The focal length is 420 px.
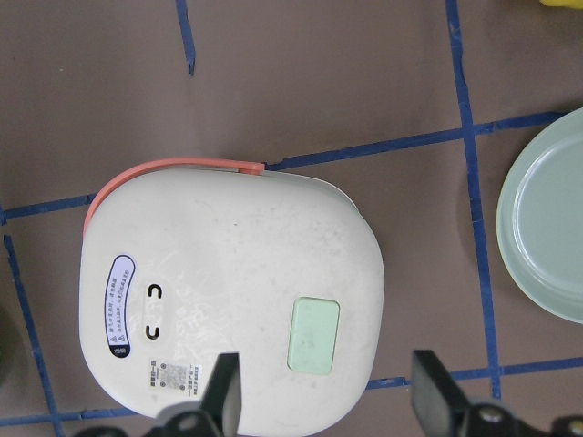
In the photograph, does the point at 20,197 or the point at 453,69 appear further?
the point at 20,197

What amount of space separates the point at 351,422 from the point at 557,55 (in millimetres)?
395

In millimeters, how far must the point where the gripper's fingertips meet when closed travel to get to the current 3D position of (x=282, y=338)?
84

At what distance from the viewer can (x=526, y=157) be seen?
37.0 cm

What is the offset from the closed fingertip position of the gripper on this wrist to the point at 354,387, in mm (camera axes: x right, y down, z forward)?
(23, 40, 85)

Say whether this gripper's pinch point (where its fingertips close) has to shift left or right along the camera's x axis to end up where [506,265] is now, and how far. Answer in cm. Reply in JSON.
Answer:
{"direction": "right", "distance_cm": 17.8}

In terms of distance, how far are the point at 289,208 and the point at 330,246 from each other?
3.1 centimetres

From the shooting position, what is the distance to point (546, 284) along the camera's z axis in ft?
1.27

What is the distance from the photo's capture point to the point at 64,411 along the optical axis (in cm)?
47.2

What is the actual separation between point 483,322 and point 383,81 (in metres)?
0.25

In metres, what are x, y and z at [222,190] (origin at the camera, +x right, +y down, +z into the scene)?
(-0.043, -0.014, 0.242)

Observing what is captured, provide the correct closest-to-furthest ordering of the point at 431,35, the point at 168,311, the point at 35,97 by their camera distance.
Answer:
the point at 168,311 → the point at 431,35 → the point at 35,97

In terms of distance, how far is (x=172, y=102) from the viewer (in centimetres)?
41.4

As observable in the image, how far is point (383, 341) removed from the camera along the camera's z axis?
1.405 ft

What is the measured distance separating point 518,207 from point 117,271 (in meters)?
0.34

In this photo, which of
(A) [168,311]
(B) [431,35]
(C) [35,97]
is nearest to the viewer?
(A) [168,311]

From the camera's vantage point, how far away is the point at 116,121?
422 mm

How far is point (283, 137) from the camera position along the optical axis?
408 millimetres

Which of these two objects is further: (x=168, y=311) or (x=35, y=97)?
(x=35, y=97)

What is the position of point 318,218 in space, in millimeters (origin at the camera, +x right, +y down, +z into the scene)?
(12, 2, 235)

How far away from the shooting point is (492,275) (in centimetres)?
40.7

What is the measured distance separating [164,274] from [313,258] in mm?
87

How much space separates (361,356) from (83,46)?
39.0cm

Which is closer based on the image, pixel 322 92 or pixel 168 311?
pixel 168 311

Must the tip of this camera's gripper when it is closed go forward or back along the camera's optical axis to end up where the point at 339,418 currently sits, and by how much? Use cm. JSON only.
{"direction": "back", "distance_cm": 3.5}

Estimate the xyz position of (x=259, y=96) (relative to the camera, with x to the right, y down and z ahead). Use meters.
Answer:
(-0.036, -0.115, 0.404)

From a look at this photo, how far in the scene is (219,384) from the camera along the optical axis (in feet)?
0.40
